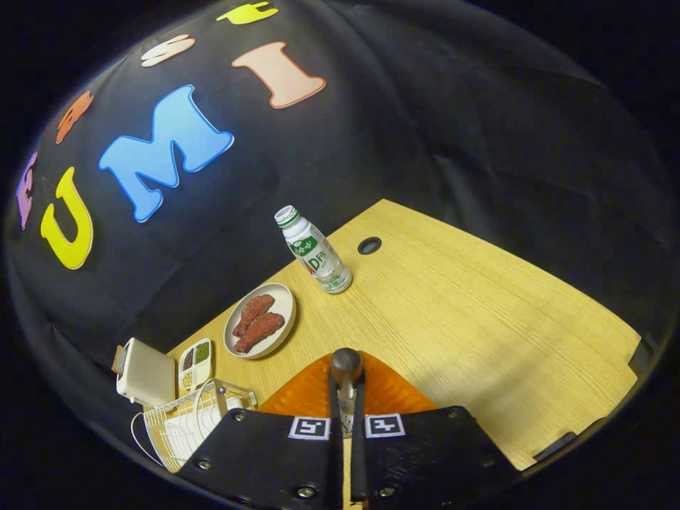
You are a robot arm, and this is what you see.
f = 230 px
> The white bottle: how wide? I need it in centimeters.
about 6.0 cm
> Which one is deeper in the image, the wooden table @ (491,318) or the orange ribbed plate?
the wooden table
